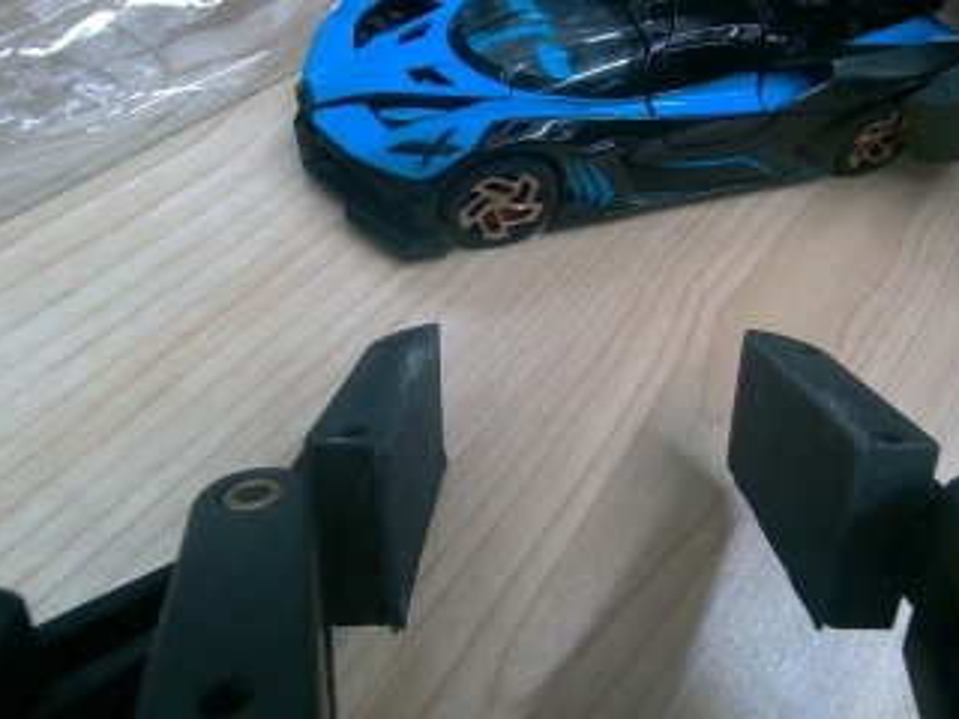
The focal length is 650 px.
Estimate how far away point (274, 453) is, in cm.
10.6
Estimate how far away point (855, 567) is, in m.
0.070
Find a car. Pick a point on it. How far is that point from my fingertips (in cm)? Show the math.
Where the fingertips would meet: pixel (586, 403), depth ≈ 11.4 cm
Car: pixel (504, 115), depth ≈ 12.1 cm
Ahead = object depth − fingertip depth = 12.1 − 11.4 = 0.7 cm
Right of the fingertips ≈ -1.4 cm
Down from the fingertips ≈ -5.3 cm
Total distance = √(ahead² + right² + down²) = √(0.7² + (-1.4)² + (-5.3)²) = 5.5 cm
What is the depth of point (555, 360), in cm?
12.0
